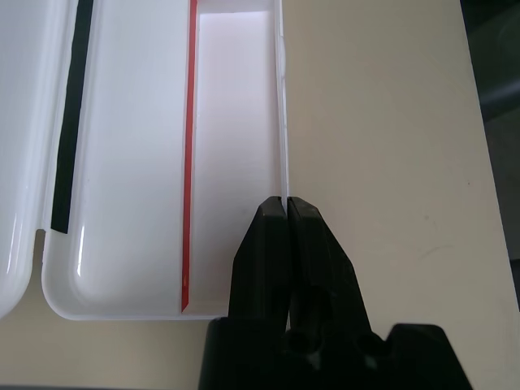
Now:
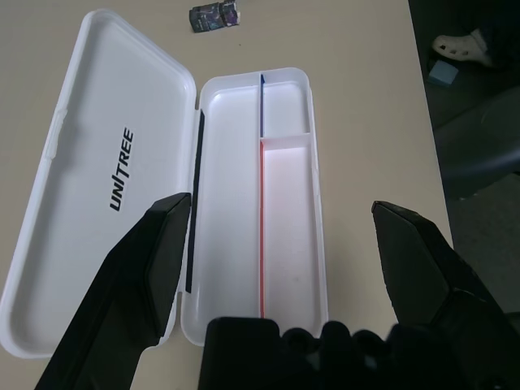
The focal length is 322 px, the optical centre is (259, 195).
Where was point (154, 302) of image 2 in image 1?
on the gripper
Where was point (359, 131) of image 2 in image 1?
[376, 30]
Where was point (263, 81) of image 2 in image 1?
out of view
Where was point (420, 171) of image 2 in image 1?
[463, 84]
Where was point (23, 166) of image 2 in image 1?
out of view
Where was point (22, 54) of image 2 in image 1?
out of view
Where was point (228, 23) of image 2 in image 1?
out of view
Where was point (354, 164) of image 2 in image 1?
[371, 76]
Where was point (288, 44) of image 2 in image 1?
out of view
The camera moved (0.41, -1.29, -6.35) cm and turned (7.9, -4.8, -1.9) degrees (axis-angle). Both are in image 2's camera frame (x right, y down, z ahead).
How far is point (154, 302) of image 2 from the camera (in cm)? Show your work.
Match in image 1: it moves with the camera, so can't triangulate
Depth ≈ 8.3 cm
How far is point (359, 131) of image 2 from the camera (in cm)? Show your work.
Match in image 1: (376, 30)
Lens distortion: small
Corrected for the turn = (376, 30) rotated by (-7.9, 4.8, 1.9) degrees = (404, 82)
Shift in y = 82 - 131 = -49 px
Pixels from centre = 82 - 195 = -113 px
Depth = (focal length * move down - pixels from centre * move ahead) / shift = (322 * (-1.29) - (-113) * (-6.35)) / (-49) = (-415.38 - 717.55) / (-49) = -1132.93 / (-49) = 23.1 cm
